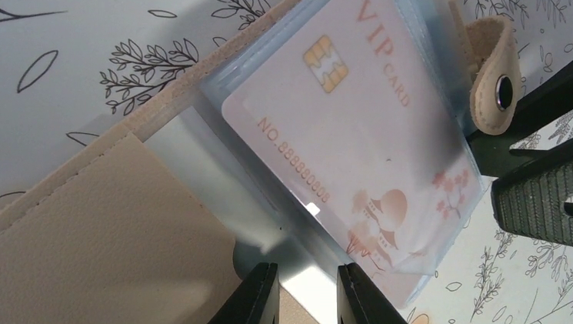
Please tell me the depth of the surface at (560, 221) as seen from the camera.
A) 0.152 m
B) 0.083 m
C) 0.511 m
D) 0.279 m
B
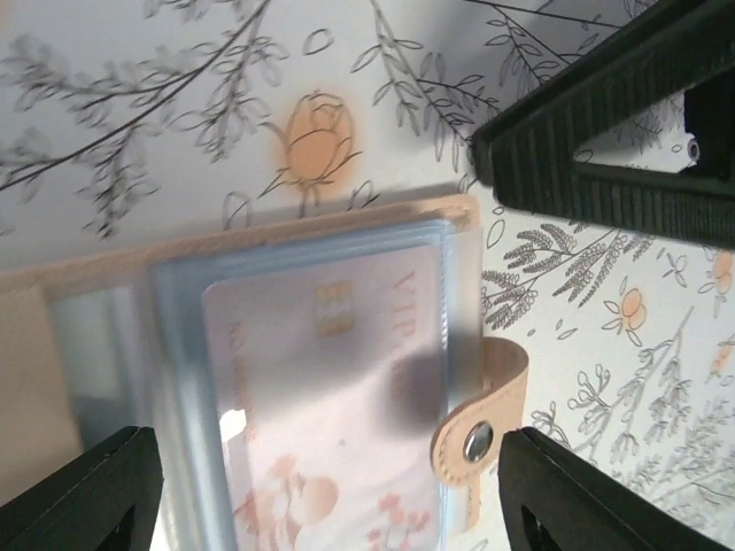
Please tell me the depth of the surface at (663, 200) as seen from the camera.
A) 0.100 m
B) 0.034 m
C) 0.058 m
A
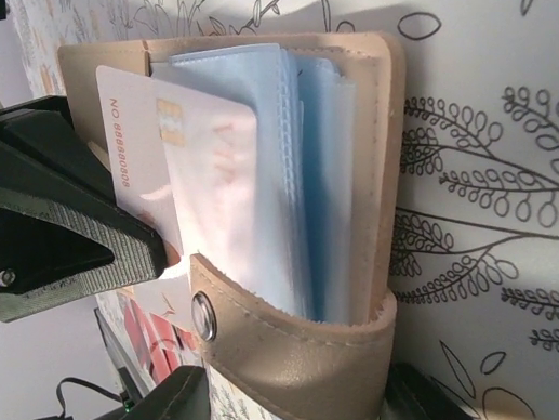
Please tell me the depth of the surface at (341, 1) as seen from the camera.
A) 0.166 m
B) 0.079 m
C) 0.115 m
B
